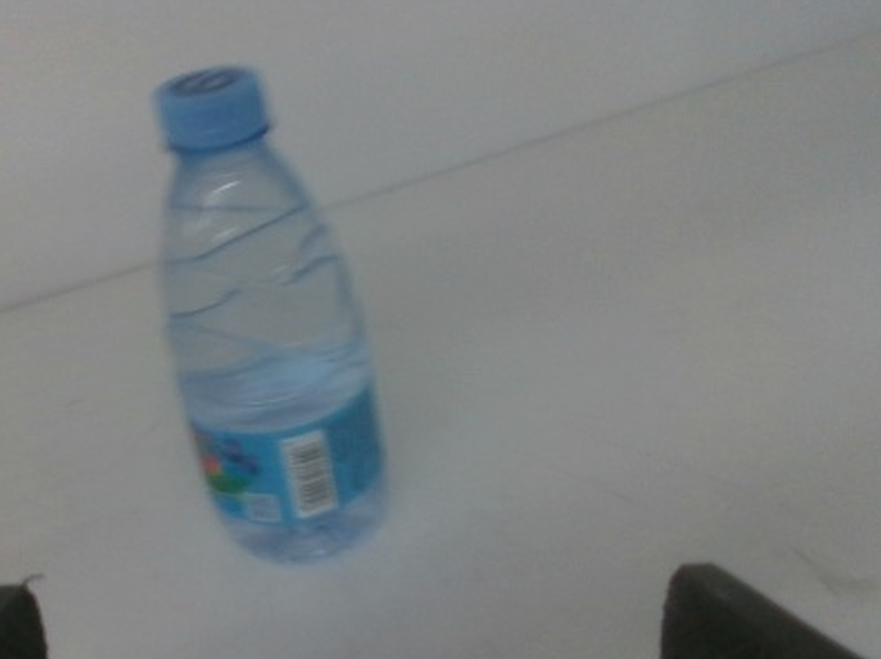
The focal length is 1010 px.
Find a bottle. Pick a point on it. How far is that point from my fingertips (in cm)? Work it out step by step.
Where the fingertips would meet: at (362, 639), depth ~ 11.9 cm
Bottle: at (262, 309), depth ~ 30.3 cm
Ahead = object depth - fingertip depth = 30.3 - 11.9 = 18.4 cm
Right of the fingertips ~ -2.4 cm
Down from the fingertips ~ -5.5 cm
Distance = sqrt(ahead**2 + right**2 + down**2) = sqrt(18.4**2 + (-2.4)**2 + (-5.5)**2) = 19.4 cm
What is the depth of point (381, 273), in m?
0.524
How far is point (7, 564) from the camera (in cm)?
38.5
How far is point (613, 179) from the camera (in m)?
0.571
